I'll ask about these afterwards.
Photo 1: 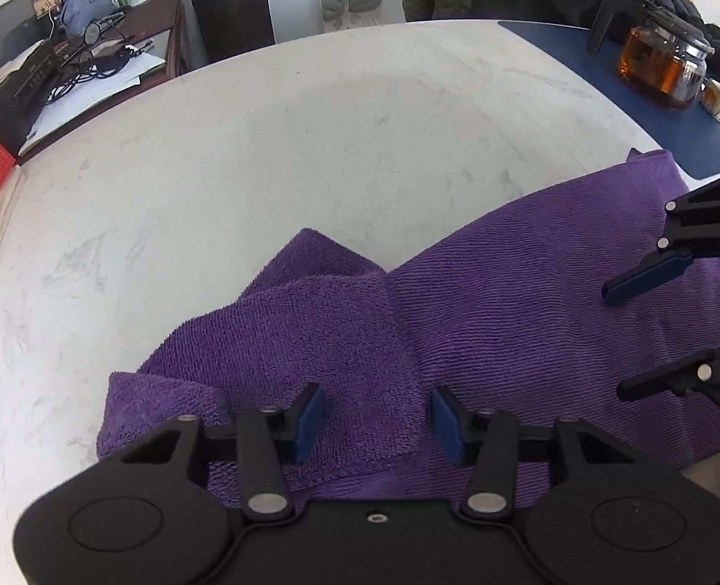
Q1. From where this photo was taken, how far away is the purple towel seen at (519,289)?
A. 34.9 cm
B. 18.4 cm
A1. B. 18.4 cm

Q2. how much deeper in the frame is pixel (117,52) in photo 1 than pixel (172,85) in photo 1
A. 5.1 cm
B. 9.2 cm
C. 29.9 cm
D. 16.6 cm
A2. B. 9.2 cm

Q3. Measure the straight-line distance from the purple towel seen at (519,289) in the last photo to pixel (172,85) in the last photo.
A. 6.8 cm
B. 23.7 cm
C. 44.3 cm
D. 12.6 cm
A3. C. 44.3 cm

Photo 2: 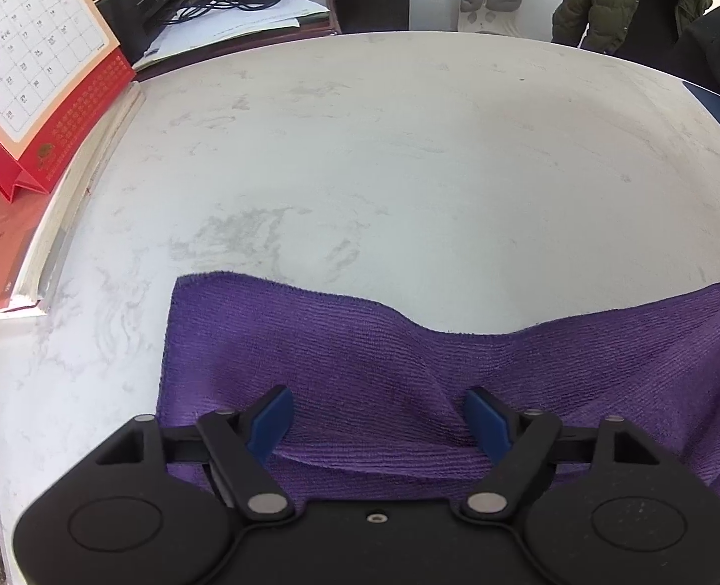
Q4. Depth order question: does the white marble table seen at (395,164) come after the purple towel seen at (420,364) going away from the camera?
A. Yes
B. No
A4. A. Yes

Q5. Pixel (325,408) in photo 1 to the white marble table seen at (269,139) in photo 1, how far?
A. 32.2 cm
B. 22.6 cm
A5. B. 22.6 cm

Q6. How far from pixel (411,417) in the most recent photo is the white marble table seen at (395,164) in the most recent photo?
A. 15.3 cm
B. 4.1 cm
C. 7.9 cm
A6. A. 15.3 cm

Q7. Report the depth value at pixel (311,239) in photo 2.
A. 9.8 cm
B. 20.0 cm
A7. B. 20.0 cm

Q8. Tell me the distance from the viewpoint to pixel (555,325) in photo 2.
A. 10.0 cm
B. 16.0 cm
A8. B. 16.0 cm

